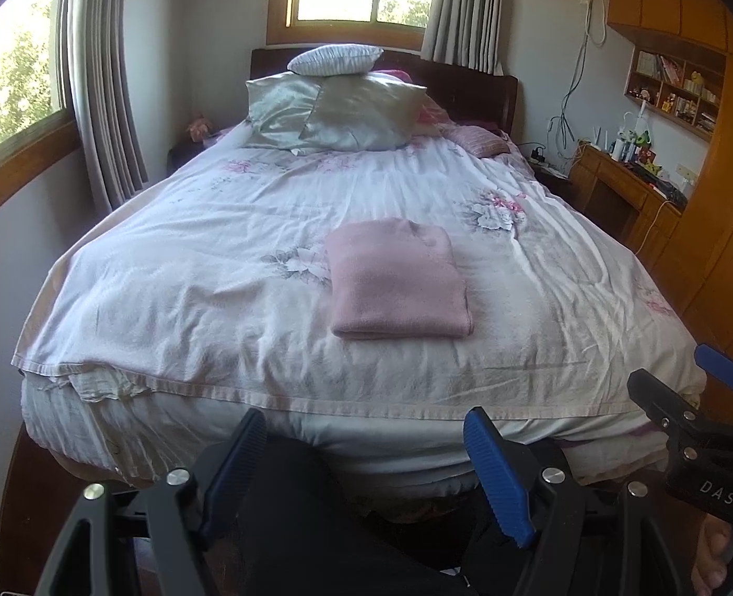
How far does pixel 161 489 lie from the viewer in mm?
63

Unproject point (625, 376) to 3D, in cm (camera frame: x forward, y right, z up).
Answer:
(47.9, 52.7, -14.5)

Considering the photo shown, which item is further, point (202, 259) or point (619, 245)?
point (619, 245)

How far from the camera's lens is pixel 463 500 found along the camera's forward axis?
0.53 m

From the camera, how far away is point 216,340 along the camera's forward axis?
440 millimetres

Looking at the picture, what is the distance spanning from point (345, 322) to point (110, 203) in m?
1.34

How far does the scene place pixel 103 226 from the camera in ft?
1.94

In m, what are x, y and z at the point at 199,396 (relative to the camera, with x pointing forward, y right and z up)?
(0.416, -0.249, -0.141)

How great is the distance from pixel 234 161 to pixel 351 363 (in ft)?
2.94

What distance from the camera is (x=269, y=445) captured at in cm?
41.4

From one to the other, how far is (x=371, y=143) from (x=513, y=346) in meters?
0.98

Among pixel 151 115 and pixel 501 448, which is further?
pixel 151 115

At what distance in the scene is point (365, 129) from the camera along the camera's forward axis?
114.0 cm

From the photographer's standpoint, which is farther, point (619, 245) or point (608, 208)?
point (608, 208)

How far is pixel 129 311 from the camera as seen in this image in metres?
0.43

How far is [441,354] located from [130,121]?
165.4 cm

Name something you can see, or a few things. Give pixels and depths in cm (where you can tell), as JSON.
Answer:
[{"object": "wooden desk", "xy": [626, 190]}, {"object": "pink garment", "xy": [396, 282], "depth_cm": 50.5}, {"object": "white flowered bedspread", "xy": [198, 284], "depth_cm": 48.9}]

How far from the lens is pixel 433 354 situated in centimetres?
47.0
